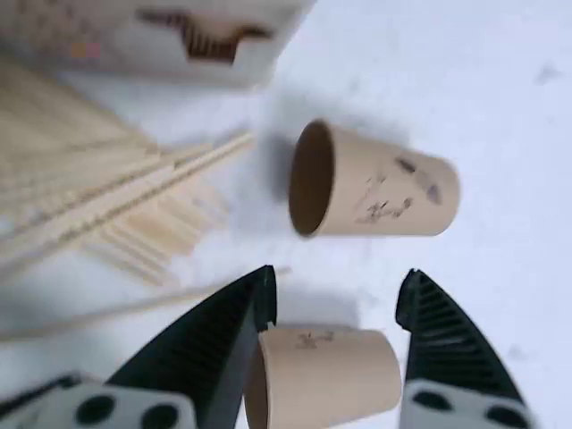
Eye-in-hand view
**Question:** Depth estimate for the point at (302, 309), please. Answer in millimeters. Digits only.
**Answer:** 289

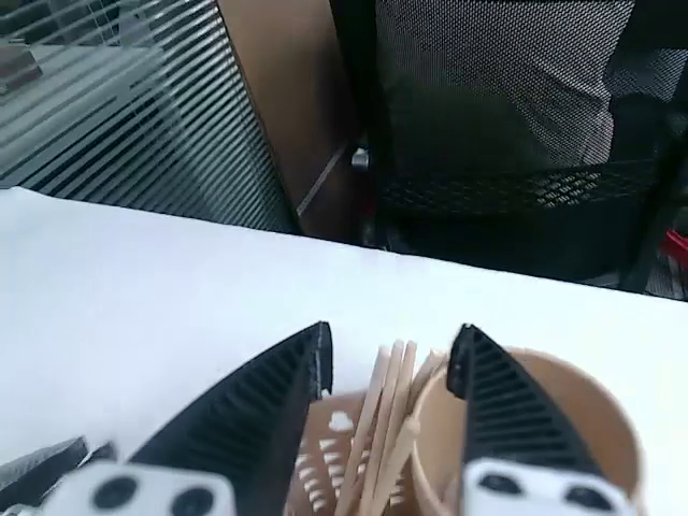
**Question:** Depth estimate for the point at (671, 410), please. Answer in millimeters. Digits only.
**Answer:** 341

